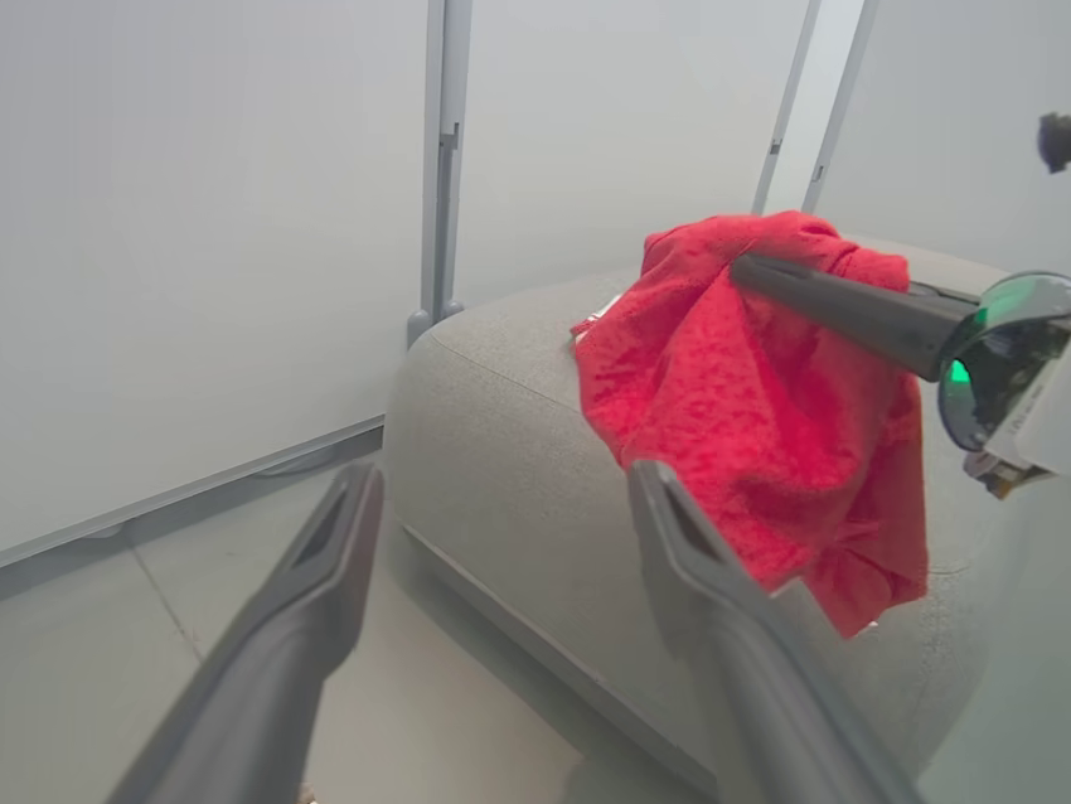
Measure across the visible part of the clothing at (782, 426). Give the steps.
Real size ≈ 11.4 cm
Opposite edges: (606, 443), (918, 414)
Size in pixels = sqrt((918 - 606)^2 + (443 - 414)^2) = 313 px
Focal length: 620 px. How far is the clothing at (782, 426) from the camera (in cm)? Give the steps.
Distance from the camera = focal length * real size / size in pixels = 620 * 11.4 / 313 = 22.6 cm
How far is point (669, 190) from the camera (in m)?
1.289
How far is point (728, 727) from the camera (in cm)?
6.3
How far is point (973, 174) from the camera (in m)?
1.188
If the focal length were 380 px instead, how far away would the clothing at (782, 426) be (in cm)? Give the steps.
Distance from the camera = focal length * real size / size in pixels = 380 * 11.4 / 313 = 13.8 cm
